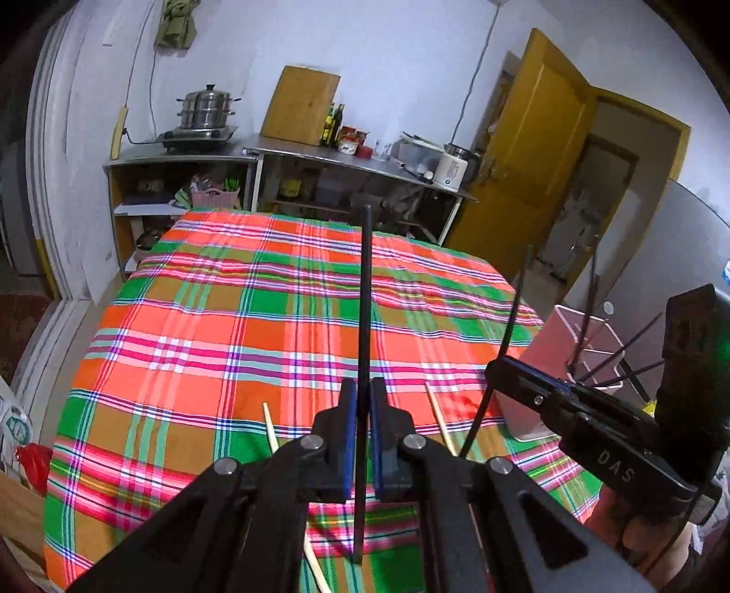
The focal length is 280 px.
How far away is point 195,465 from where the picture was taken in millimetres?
172

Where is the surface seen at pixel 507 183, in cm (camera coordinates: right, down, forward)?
(88.5, -78.3, 139.6)

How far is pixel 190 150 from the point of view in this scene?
2.818 ft

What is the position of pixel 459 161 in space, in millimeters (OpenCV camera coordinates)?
(479, -741, 1163)

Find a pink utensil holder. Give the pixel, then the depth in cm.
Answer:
(543, 361), 26.3 cm

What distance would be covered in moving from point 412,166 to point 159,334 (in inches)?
59.03

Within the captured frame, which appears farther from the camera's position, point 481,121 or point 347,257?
point 481,121

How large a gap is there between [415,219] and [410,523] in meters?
1.719

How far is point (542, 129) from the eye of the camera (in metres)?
1.157

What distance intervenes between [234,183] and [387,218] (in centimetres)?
89.7

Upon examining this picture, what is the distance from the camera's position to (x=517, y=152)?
1.255 m

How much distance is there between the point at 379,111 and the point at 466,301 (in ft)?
4.587

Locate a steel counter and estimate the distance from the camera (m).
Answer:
[320, 157], 1.072 m

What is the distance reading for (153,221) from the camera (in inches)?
42.28

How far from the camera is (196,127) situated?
2.855ft

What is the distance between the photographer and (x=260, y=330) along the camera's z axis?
0.295 m

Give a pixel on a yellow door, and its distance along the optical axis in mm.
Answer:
[529, 150], 1254 mm

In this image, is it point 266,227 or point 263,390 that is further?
point 266,227

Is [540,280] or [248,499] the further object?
[540,280]

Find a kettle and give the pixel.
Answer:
(452, 168)

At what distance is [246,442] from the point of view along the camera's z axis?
0.203 metres

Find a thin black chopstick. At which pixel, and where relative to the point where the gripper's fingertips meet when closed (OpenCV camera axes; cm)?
(365,282), offset (0.3, -4.9, -0.4)

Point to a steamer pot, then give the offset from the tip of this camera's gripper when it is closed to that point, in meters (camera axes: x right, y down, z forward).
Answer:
(208, 109), offset (-0.658, -0.918, 0.708)
